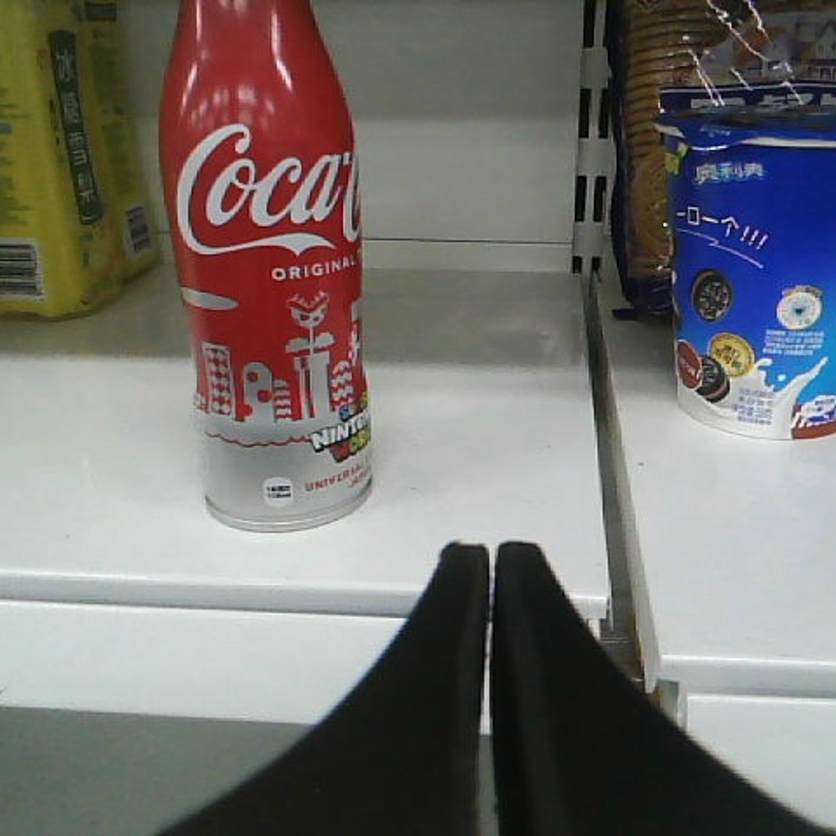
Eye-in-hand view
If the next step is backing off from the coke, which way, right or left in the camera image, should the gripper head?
Right
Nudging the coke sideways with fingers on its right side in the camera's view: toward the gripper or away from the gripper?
Away from the gripper
